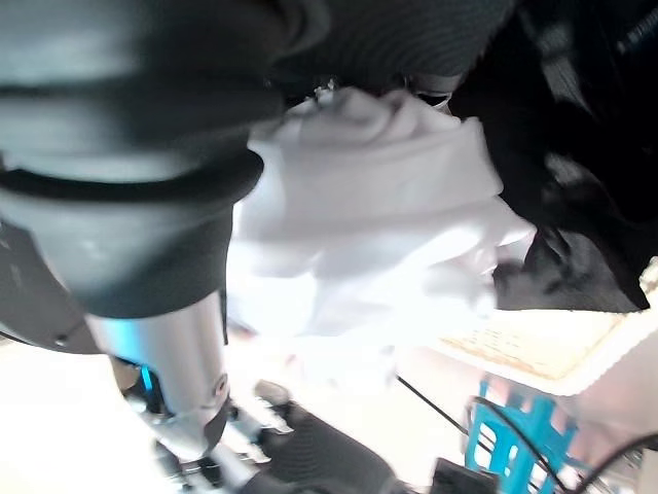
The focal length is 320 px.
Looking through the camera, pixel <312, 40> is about 0.074 metres away.
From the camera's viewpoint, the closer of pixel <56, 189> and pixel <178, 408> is pixel <56, 189>.
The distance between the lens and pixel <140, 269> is 0.061 metres.
